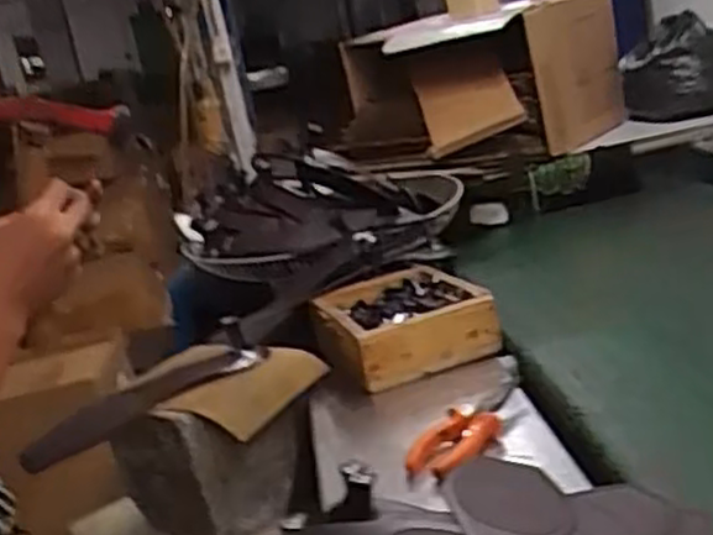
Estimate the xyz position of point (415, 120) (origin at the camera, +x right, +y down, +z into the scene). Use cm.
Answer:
(12.6, -30.5, 193.5)

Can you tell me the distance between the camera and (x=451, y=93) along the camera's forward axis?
1.86 meters

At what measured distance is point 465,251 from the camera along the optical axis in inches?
59.13

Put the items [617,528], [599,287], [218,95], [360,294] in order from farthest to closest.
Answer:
1. [218,95]
2. [599,287]
3. [360,294]
4. [617,528]

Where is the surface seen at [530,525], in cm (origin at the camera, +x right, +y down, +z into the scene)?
(10.9, 16.2, 56.3)

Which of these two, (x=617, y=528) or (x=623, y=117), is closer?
(x=617, y=528)

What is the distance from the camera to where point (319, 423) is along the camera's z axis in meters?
0.93

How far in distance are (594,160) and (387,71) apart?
0.46 metres

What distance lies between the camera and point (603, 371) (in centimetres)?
89.6

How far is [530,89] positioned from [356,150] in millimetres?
360

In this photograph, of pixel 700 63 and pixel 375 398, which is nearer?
pixel 375 398

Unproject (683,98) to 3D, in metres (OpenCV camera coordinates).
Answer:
(0.682, -0.352, 1.902)

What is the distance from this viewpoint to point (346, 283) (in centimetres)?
109.0

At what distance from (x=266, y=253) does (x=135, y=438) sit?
1.357 ft

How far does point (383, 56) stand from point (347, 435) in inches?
45.51

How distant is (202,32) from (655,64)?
0.92 m

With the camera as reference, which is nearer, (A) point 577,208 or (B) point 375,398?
(B) point 375,398

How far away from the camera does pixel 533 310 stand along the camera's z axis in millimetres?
1208

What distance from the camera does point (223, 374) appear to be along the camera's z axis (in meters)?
0.94

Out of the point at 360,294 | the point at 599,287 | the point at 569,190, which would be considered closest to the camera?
the point at 360,294

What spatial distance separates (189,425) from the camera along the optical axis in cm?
86.6

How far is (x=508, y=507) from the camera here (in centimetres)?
58.4

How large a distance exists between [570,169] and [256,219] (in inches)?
26.12
